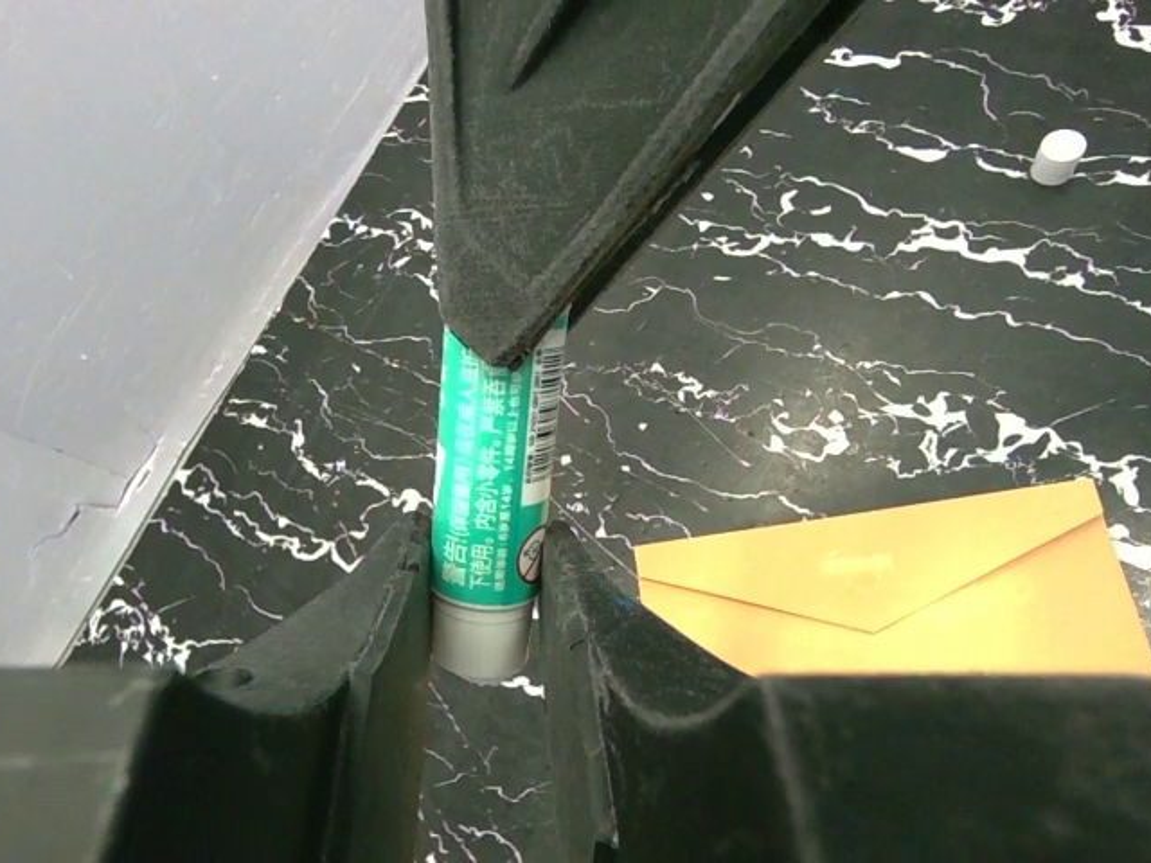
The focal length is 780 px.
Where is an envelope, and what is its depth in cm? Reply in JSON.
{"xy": [970, 585], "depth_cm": 36.8}
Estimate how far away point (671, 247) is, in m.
0.483
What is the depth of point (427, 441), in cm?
49.6
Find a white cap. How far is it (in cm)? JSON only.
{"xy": [1060, 151], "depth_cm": 40.4}
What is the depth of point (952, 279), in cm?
42.0
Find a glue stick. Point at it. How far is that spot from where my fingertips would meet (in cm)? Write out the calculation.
Where the fingertips would meet: pixel (485, 531), depth ≈ 14.9 cm
Glue stick: pixel (499, 405), depth ≈ 11.9 cm
Forward = object depth - fingertip depth = 11.9 - 14.9 = -3.0 cm
Right of the fingertips ≈ 0.2 cm
Down from the fingertips ≈ -2.3 cm
Distance = √(forward² + right² + down²) = √((-3.0)² + 0.2² + (-2.3)²) = 3.8 cm
